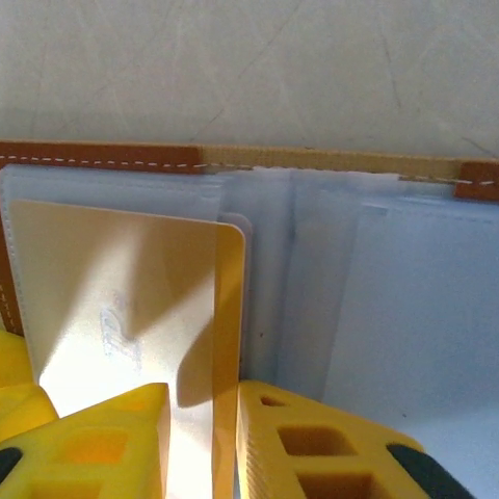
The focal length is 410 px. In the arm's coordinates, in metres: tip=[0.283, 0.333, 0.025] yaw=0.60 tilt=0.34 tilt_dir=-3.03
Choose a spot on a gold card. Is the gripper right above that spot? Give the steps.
Gold card: pixel (127, 301)
Spot straight below the gripper: (200, 404)
Error right in the image ≈ -0.016 m
Error up in the image ≈ 0.025 m
Image right, in the arm's axes = (cos(yaw), sin(yaw)) = (cos(0.60), sin(0.60)) = (0.825, 0.565)
Image up, in the arm's axes = (-sin(yaw), cos(yaw)) = (-0.565, 0.825)
Move = error right × image right + error up × image up = -0.016 × (0.825, 0.565) + 0.025 × (-0.565, 0.825) = (-0.027, 0.012) m
New position = tip + move = (0.283, 0.333) + (-0.027, 0.012) = (0.256, 0.345) m
Distance to move = √((-0.027)² + 0.012²) = 0.030 m
Lined up (within 0.02 m)? 0.030 ≥ 0.02, so no
